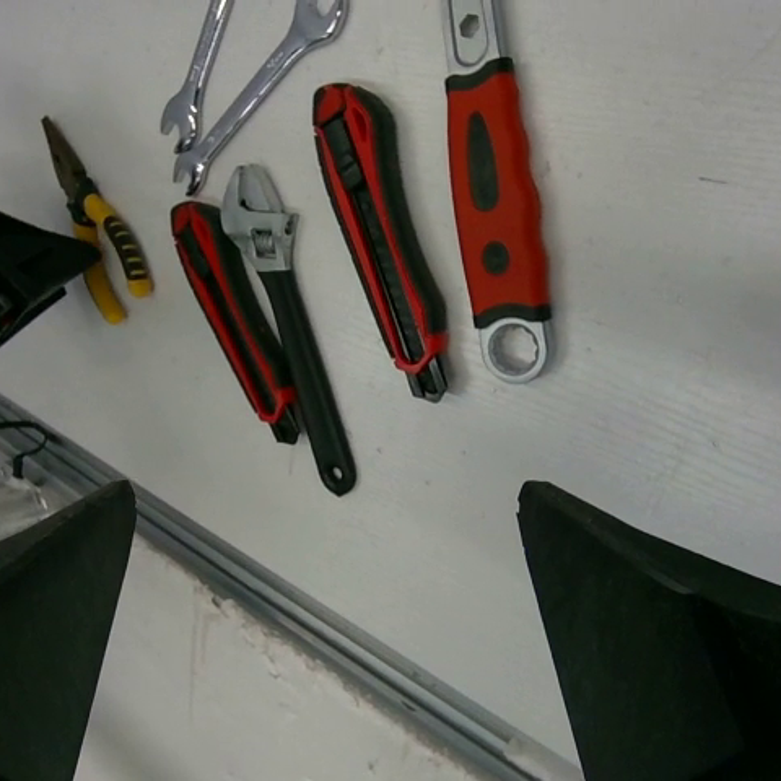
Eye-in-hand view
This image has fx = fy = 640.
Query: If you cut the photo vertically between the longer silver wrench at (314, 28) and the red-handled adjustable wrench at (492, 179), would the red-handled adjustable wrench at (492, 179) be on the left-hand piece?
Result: no
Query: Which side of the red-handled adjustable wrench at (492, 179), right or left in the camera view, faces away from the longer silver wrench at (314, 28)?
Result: right
